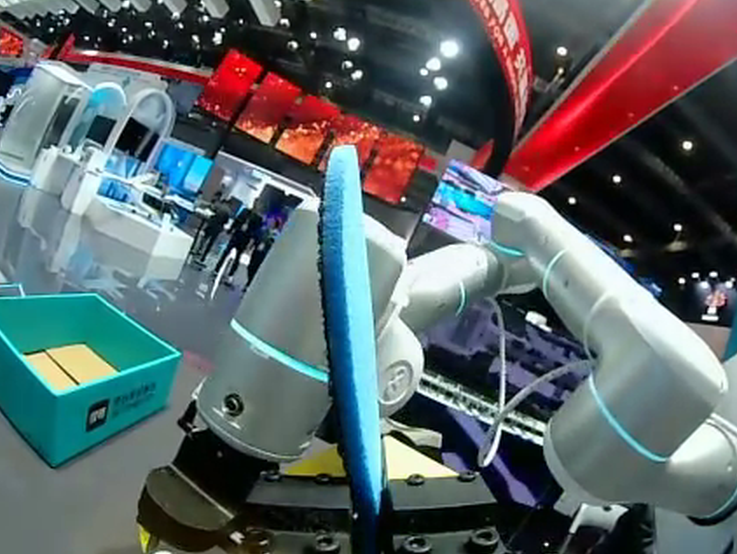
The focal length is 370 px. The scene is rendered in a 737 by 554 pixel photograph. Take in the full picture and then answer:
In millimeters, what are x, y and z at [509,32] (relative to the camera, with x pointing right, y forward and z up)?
(1536, 3318, 2827)

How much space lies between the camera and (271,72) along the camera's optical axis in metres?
6.548

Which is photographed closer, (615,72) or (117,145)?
(615,72)

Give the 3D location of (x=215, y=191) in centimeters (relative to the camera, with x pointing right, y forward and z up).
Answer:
(-287.1, 642.7, 163.7)

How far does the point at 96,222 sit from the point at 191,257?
172.9cm

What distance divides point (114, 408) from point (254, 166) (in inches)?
265.10

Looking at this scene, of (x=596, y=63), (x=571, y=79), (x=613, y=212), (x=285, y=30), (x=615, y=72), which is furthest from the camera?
(x=613, y=212)

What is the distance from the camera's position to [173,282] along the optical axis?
4.355 meters

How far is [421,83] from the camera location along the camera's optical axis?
5.557 m

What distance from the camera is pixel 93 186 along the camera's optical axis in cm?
410.0

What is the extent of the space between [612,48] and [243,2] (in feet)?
17.994

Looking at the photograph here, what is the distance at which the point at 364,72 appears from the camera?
234.97 inches

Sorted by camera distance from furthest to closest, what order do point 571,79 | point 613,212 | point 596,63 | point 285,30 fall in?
point 613,212, point 285,30, point 571,79, point 596,63

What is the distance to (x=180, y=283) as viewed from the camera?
174.15 inches

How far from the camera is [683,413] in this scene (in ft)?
0.665

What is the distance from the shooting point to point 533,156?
5.083 metres

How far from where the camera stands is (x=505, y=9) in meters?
3.005

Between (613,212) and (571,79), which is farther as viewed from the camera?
(613,212)

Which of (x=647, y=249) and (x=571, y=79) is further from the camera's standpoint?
(x=647, y=249)

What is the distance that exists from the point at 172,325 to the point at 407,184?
15.908 ft

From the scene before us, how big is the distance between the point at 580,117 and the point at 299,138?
4950 mm

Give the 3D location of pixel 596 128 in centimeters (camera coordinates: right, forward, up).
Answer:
(284.0, 377.5, 195.2)

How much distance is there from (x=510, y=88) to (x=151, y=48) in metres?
7.670
